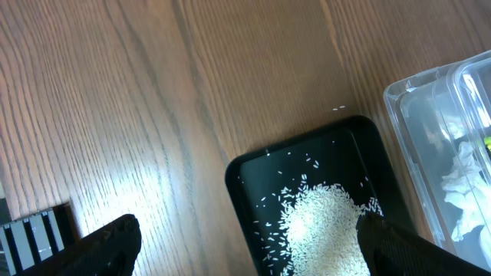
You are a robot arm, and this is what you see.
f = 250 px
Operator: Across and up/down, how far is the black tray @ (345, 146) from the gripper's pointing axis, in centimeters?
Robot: right 12.8 / down 7.8
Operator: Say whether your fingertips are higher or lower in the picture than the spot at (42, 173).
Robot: lower
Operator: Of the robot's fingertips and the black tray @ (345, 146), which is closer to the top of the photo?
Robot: the black tray @ (345, 146)
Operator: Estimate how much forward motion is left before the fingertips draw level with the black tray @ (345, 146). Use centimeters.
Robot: 21.5
